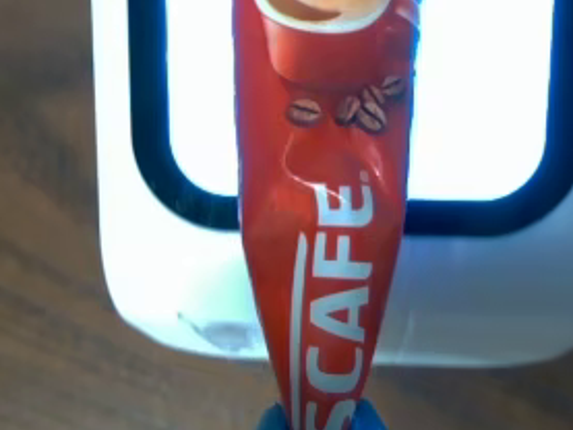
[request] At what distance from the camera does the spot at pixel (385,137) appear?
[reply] Maybe 78mm.
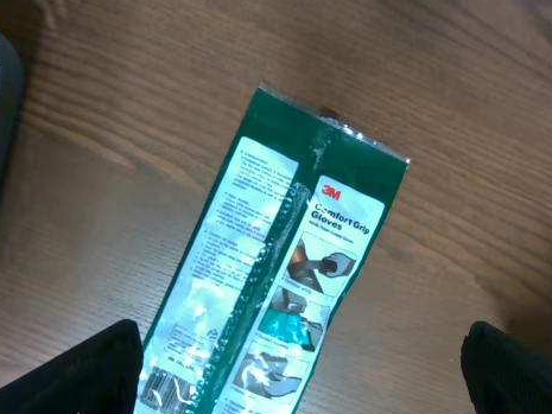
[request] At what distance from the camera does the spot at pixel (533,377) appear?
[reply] Maybe 65mm.
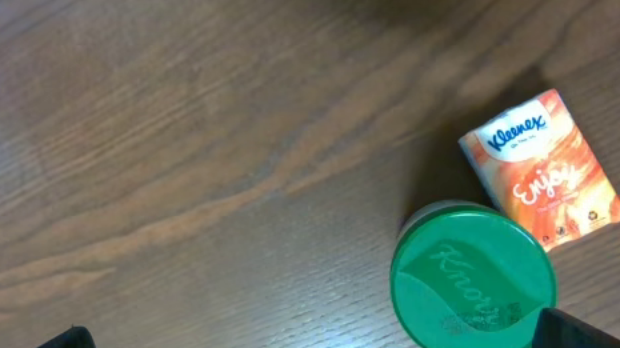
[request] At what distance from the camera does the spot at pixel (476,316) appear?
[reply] Maybe 174mm.
